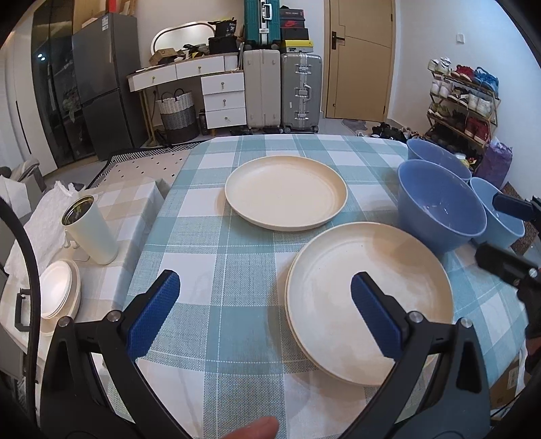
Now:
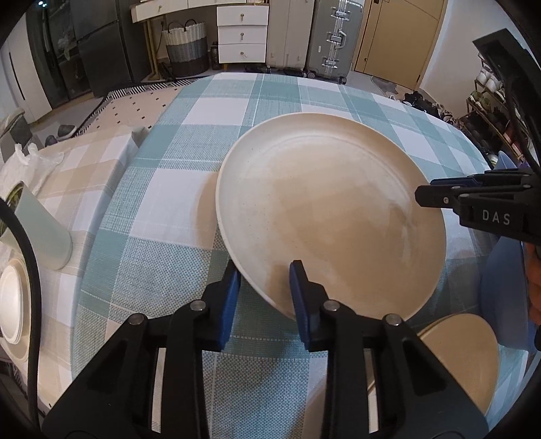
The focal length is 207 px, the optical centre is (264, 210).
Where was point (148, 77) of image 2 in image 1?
[146, 144]
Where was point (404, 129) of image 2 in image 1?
[336, 151]
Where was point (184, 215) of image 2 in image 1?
[207, 204]
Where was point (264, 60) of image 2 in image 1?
[246, 122]
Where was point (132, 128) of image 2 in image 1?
[153, 179]
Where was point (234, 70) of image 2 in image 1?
[222, 134]
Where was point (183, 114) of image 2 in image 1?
[198, 163]
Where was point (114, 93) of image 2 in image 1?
[117, 157]
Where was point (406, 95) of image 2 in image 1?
[374, 128]
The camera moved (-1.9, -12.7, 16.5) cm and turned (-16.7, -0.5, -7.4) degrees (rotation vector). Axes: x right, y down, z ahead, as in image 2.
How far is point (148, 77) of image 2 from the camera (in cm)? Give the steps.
In image 1: (146, 144)
Lens distortion: too large to triangulate
Estimated depth ≈ 143.9 cm
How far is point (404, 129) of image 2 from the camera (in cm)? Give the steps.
In image 1: (336, 151)
Lens distortion: too large to triangulate
Estimated depth ≈ 27.0 cm
